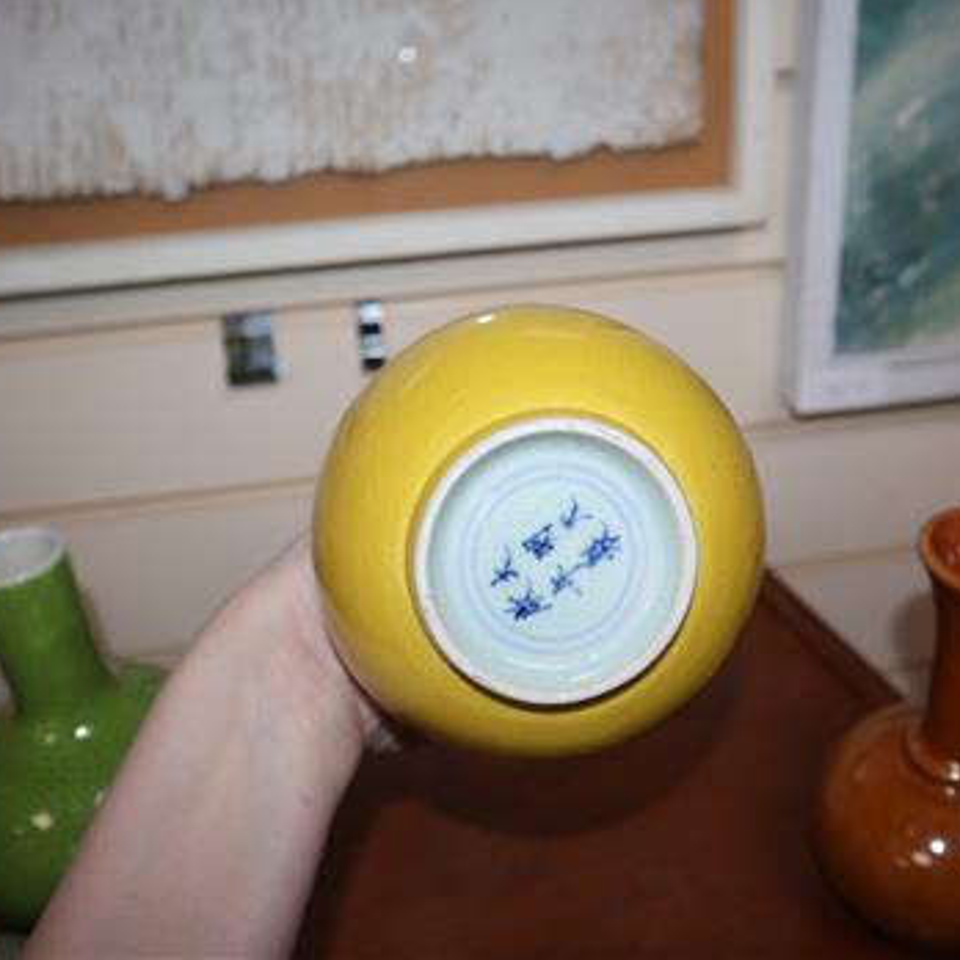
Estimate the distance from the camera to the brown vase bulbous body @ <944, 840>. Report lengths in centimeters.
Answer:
62.9
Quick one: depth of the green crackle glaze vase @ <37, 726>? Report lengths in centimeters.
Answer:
67.7
